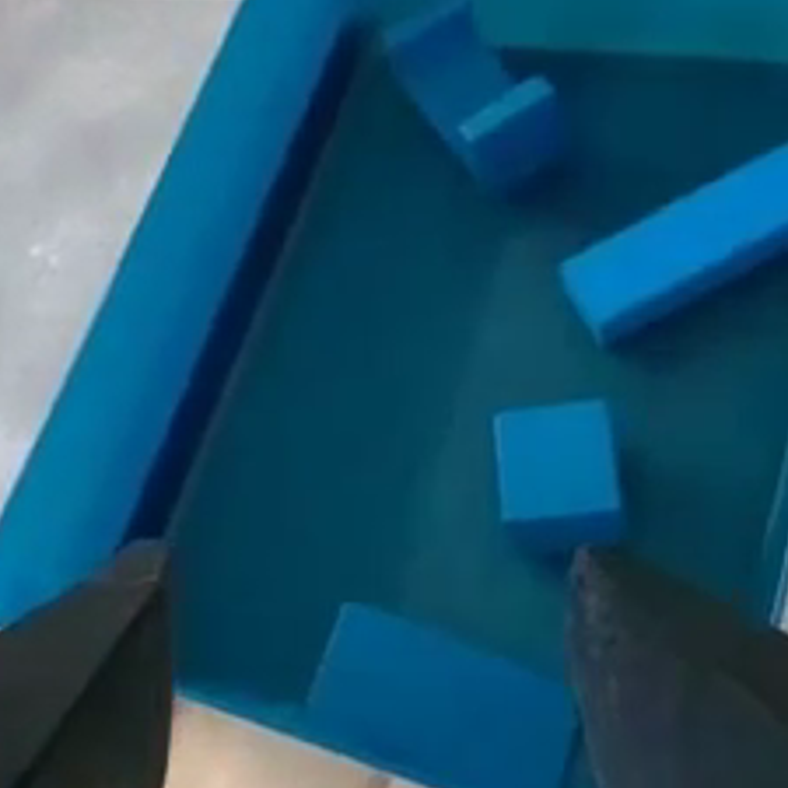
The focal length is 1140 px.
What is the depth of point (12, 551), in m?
0.294
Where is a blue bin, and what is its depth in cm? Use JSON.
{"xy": [334, 316], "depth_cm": 36.2}
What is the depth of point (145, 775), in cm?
9.0
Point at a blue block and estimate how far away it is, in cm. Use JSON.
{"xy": [768, 204], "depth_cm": 30.9}
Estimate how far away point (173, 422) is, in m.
0.348
